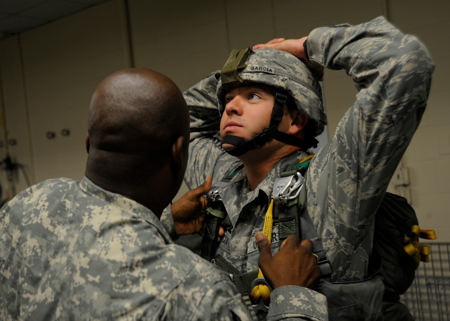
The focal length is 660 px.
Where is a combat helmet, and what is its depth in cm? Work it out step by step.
Pixel: (284, 88)
Edge pixels: (230, 53), (319, 133)
Apparent span = √((319 − 230)² + (133 − 53)²) = 120 px
Actual span ≈ 27.9 cm
Distance = focal length × actual span / apparent span = 660 × 27.9 / 120 = 153.4 cm
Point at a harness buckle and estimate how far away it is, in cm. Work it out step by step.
Pixel: (287, 188)
Edge pixels: (273, 200), (302, 176)
Apparent span = √((302 − 273)² + (200 − 176)²) = 38 px
Actual span ≈ 7.9 cm
Distance = focal length × actual span / apparent span = 660 × 7.9 / 38 = 137.2 cm
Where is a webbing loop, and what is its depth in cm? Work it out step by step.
Pixel: (418, 247)
Edge pixels: (417, 264), (421, 229)
Apparent span = √((421 − 417)² + (264 − 229)²) = 35 px
Actual span ≈ 7.9 cm
Distance = focal length × actual span / apparent span = 660 × 7.9 / 35 = 149.0 cm
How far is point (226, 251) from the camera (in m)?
1.503
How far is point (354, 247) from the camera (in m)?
1.374
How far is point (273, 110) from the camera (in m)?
1.526
